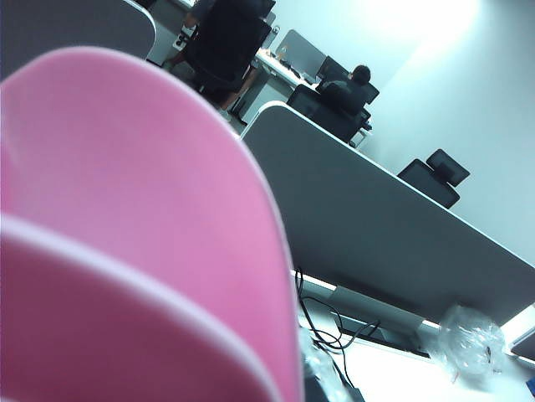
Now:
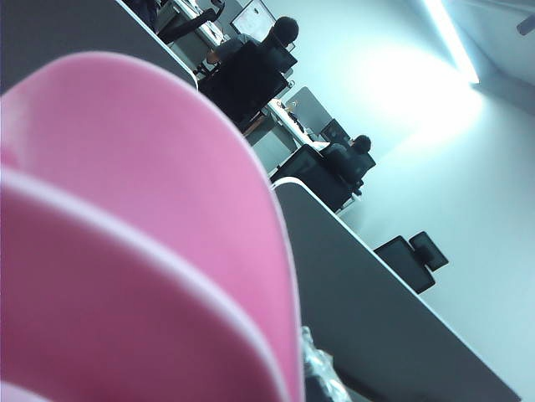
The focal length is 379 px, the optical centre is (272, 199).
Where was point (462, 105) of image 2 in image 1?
[459, 10]
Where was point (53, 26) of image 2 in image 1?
out of view
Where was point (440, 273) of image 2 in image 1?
[463, 186]
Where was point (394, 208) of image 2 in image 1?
[407, 133]
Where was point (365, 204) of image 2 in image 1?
[377, 137]
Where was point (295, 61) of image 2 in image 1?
[273, 3]
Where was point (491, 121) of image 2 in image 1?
[492, 20]
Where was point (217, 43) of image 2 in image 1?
[191, 5]
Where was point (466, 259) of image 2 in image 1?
[487, 167]
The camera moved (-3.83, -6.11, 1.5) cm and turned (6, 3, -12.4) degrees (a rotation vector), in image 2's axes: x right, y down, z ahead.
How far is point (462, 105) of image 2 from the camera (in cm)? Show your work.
Same point in image 1: (459, 10)
Lens distortion: small
With the camera's turn undone = (459, 10) rotated by (-6, -3, 12.4) degrees = (458, 100)
Parallax in y = 100 - 105 = -5 px, too small to triangulate
Depth by eye ≈ 409.4 cm
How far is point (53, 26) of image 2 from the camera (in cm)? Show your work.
Same point in image 1: out of view, so can't triangulate
Depth by eye ≈ 46.2 cm
